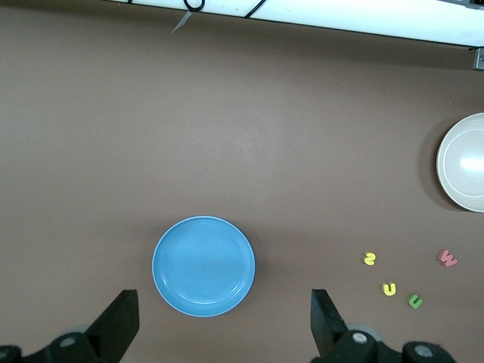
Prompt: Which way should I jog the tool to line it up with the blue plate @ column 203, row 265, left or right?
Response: It's left for the blue plate @ column 203, row 265.

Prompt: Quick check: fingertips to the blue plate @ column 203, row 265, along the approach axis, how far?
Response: 41.0cm along the approach axis.

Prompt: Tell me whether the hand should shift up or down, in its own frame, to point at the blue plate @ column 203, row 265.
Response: Move down.

